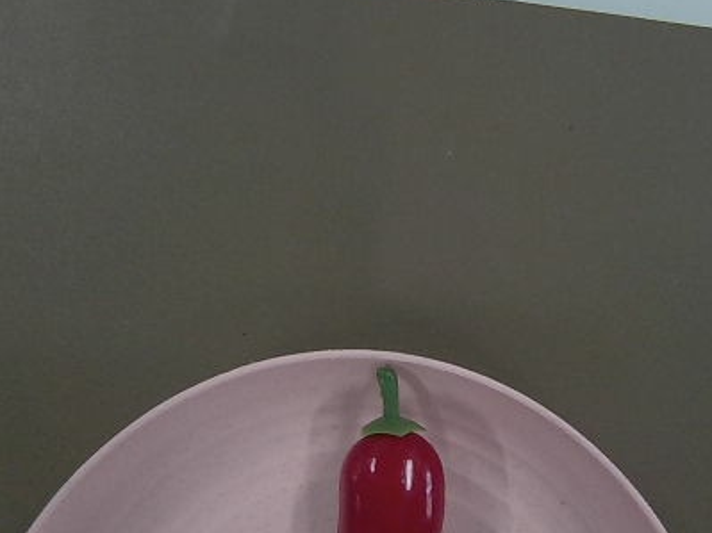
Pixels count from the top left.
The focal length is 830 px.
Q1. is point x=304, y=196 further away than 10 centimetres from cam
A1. yes

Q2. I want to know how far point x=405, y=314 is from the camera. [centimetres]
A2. about 29.8 centimetres

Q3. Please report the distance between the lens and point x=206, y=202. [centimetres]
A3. about 31.5 centimetres

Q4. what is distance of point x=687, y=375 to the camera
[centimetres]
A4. about 28.2 centimetres

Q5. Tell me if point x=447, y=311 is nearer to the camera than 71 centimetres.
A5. yes

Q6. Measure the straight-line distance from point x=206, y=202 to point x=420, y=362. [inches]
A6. about 4.2 inches

